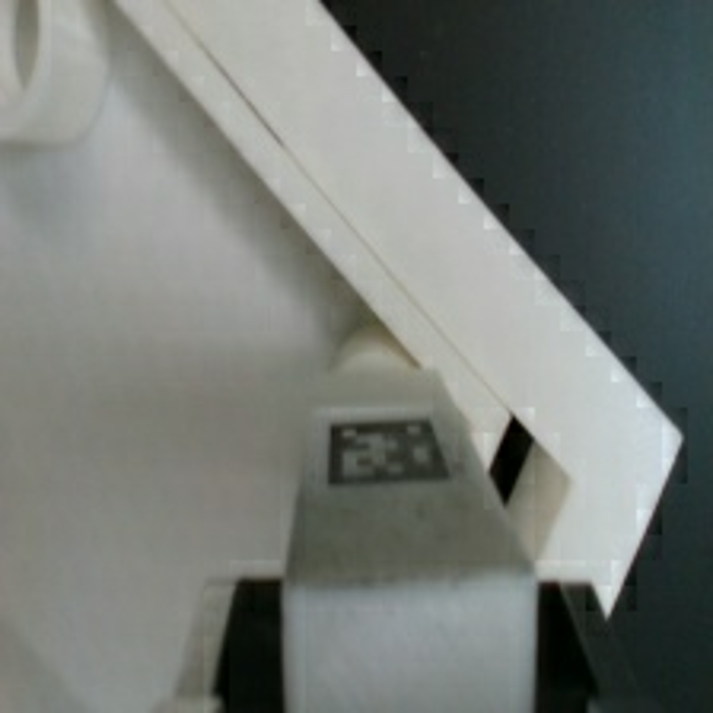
[request] Tell me the distance between the camera and the spot at (485, 374). (Unit: millimeters) Number only.
[reply] 125
[request] Depth of the spot at (682, 641) from the viewer? (Unit: millimeters) Number only.
[reply] 159
[request] In this picture, how far from the camera is the spot at (208, 237)? (Unit: millimeters) Number only.
[reply] 150
[request] Tell me the distance from the viewpoint to the spot at (571, 520). (Unit: millimeters) Number only.
[reply] 131
[request] how far is the spot at (485, 374) from the spot at (208, 237) in real life
(Unit: millimeters) Number only.
[reply] 84
